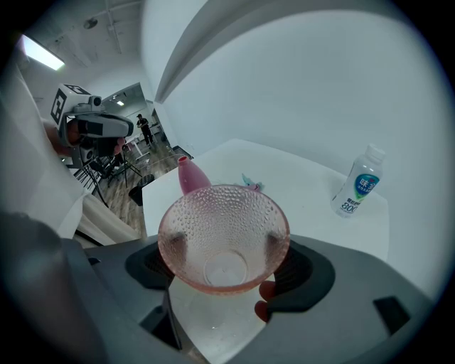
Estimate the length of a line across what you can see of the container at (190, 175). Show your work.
Actual size ≈ 5.8 cm
Edge pixels: (179, 177), (201, 169)
Apparent size = sqrt((201 - 179)^2 + (177 - 169)^2) = 23 px
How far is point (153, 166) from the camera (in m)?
2.602
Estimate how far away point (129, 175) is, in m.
2.545
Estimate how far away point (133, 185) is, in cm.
208.2
